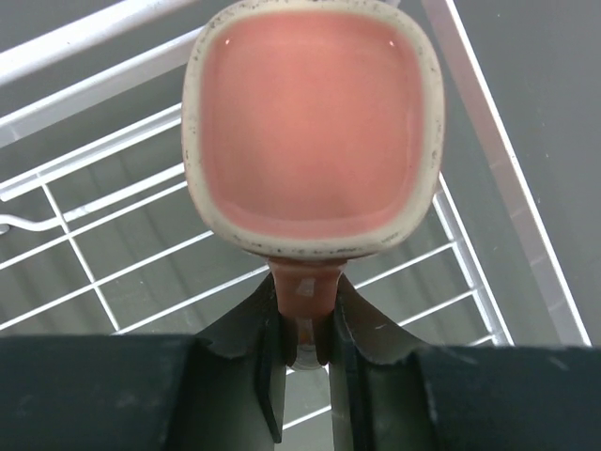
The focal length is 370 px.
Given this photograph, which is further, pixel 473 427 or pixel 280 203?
pixel 280 203

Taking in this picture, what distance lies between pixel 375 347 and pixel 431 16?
0.21m

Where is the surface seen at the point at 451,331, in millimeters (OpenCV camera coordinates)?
(91, 66, 228)

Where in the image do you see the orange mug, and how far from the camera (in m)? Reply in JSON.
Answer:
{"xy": [315, 132], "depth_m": 0.078}

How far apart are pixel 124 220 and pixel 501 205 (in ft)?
0.74

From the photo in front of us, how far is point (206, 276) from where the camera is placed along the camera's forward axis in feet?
0.72

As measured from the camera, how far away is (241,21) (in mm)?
78

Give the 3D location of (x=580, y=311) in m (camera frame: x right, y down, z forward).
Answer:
(0.175, 0.054, 0.230)

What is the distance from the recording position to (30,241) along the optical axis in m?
0.21

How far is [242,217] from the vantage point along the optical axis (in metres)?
0.08

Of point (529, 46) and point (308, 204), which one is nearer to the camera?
point (308, 204)

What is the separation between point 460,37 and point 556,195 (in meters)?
0.11

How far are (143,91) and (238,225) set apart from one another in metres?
0.17

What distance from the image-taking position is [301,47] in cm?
7.8

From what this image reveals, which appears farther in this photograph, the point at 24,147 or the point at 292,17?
the point at 24,147

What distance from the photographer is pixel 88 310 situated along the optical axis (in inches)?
8.65

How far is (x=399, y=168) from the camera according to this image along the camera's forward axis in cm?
7.8

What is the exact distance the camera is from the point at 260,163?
7.8 cm
